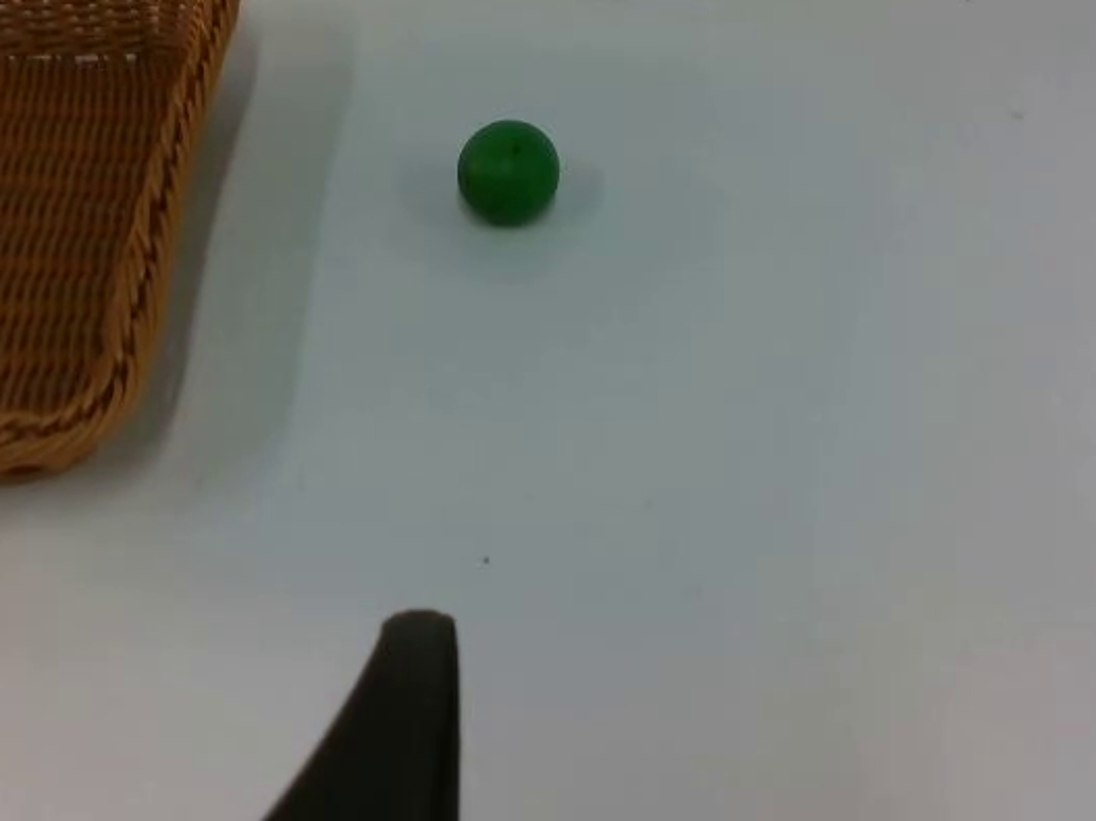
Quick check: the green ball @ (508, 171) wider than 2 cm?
yes
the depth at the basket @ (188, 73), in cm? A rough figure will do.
53 cm
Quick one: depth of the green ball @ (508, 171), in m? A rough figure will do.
0.53 m
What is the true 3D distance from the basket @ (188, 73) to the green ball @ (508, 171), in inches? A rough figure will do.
5 in
